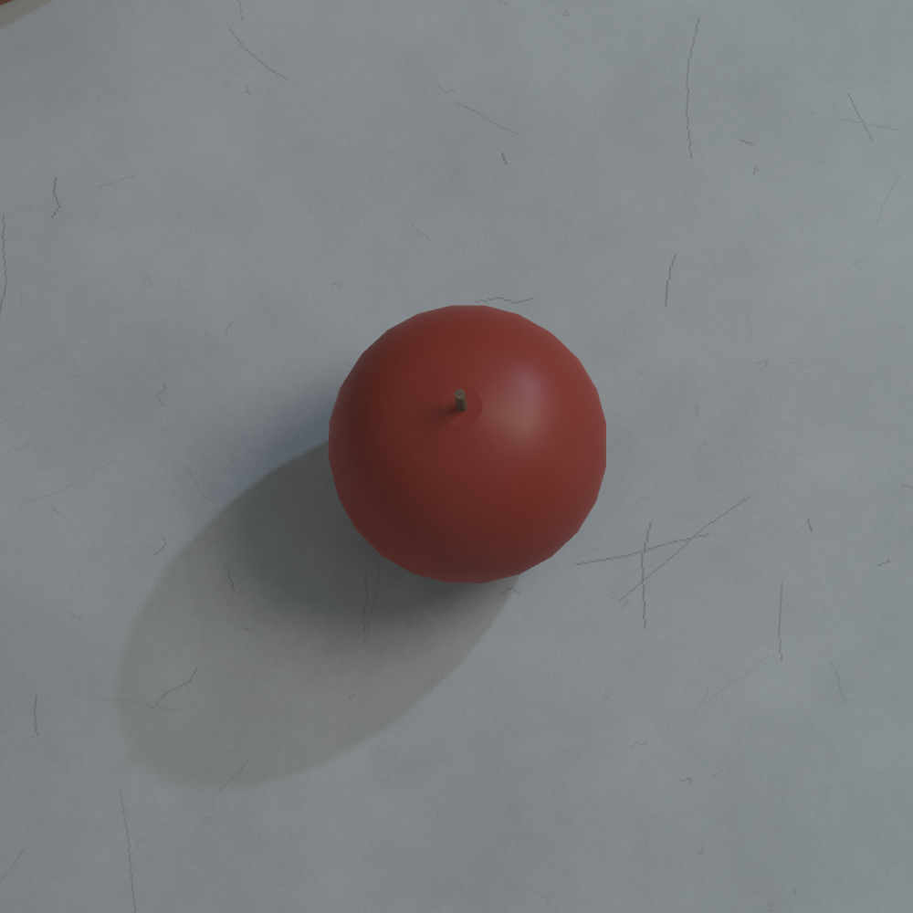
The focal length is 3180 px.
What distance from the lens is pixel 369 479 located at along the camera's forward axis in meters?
0.778

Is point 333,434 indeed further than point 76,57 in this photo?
No

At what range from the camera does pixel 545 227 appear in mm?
852

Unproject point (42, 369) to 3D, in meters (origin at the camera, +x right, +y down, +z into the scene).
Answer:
(-0.110, -0.023, 0.847)

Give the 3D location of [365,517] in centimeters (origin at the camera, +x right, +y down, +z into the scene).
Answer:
(-2.2, 1.5, 78.5)

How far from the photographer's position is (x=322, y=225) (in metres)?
0.855

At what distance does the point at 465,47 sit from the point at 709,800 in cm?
21.7

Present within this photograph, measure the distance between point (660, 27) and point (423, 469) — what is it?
16.6cm

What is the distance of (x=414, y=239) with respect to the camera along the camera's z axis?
85.3 cm

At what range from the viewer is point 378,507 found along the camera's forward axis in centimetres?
78.0

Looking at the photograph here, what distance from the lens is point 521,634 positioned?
2.692 feet

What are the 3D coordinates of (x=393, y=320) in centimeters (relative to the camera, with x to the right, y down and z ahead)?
(-1.7, -3.6, 84.6)

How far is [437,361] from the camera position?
77.6 cm

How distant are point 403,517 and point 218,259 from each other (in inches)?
4.52

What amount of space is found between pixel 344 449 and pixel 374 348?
2.7 cm

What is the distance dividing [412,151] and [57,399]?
0.117 metres

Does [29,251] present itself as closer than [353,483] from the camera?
No

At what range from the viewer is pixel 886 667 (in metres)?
0.814

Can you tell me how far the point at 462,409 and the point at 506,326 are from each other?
0.029m

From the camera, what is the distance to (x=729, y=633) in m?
0.818
